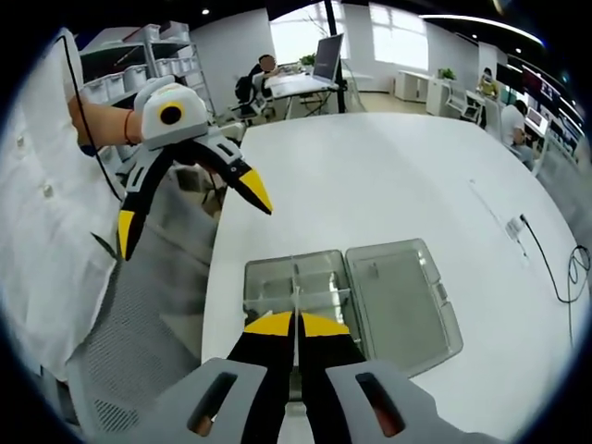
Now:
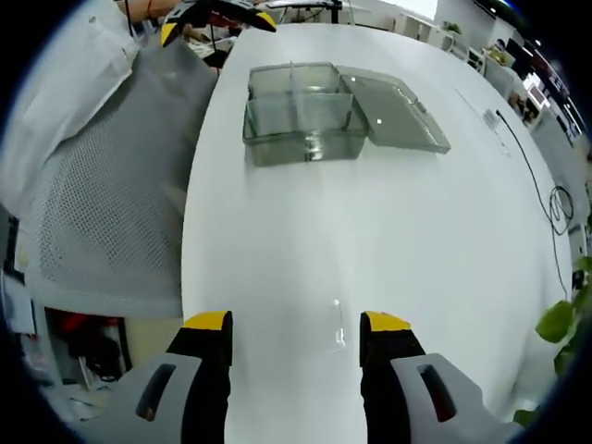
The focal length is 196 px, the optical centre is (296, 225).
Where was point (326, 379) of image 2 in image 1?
out of view
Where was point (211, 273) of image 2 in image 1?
out of view
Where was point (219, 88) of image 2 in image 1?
[218, 253]
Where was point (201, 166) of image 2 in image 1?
hidden
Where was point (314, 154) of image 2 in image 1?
hidden
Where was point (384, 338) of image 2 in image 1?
on the gripper
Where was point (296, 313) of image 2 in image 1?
out of view
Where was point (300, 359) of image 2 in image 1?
out of view
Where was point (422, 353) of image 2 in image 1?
on the gripper
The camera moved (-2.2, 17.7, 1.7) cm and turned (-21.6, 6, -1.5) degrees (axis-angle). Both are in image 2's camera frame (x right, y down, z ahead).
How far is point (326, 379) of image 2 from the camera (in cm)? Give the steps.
In image 1: out of view, so can't triangulate
Depth by eye: about 12.8 cm
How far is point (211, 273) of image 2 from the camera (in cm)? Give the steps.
In image 1: out of view, so can't triangulate
Depth by eye: about 16.3 cm
